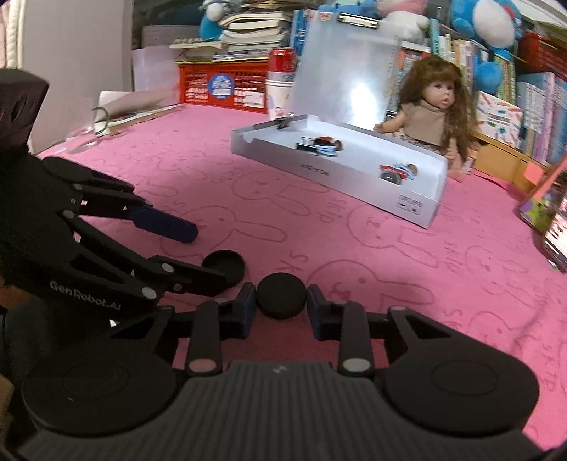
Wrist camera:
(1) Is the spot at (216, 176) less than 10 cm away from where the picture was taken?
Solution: no
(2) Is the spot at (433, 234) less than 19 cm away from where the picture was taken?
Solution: no
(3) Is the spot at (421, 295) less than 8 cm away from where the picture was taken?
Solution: no
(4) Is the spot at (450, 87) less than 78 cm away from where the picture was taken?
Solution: yes
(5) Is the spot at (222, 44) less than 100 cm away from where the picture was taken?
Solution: yes
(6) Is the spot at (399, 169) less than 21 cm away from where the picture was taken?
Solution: no
